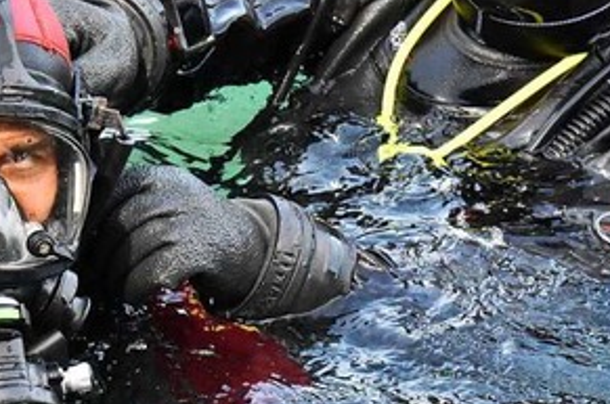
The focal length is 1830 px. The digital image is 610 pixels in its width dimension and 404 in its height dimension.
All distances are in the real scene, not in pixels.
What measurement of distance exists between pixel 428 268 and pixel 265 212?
0.54 metres

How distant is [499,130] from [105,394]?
133 centimetres

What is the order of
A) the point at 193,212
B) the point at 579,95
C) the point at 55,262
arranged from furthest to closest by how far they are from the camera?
the point at 579,95 → the point at 193,212 → the point at 55,262

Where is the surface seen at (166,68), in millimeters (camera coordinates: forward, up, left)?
(4236, 312, 322)

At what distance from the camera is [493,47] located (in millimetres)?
4535

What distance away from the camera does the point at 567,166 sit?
429cm

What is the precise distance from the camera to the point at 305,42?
4.51m

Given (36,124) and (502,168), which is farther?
(502,168)

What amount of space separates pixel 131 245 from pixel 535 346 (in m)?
0.93

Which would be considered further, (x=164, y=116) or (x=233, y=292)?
(x=164, y=116)

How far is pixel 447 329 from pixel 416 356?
11cm

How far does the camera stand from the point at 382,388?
12.3 feet

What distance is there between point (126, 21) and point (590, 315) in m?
1.22

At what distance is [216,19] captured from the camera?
4263 millimetres

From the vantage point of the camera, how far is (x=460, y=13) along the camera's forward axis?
4548 millimetres

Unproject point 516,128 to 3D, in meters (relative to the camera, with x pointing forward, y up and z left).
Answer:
(4.39, 0.18, -0.51)

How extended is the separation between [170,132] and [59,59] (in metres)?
1.92

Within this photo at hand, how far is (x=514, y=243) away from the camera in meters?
4.15

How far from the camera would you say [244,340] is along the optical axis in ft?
12.1

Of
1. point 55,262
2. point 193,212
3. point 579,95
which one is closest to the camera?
point 55,262

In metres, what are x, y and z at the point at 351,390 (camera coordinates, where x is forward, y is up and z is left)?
(3.72, -0.38, -0.09)

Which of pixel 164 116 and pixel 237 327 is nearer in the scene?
pixel 237 327

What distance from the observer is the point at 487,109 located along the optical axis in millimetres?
4513
